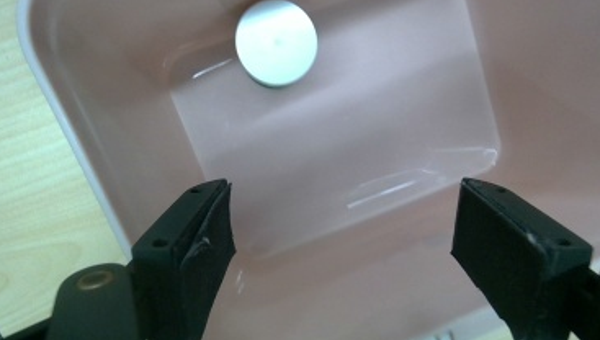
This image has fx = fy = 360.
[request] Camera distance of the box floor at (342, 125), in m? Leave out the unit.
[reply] 0.240
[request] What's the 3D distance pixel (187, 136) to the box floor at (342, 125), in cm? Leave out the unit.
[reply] 10.1
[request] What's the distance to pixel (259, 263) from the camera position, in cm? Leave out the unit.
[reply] 24.7
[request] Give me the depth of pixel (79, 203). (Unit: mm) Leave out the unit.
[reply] 228
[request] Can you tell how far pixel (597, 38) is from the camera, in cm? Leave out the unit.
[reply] 17.1
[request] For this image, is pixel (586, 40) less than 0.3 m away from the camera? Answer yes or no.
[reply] yes
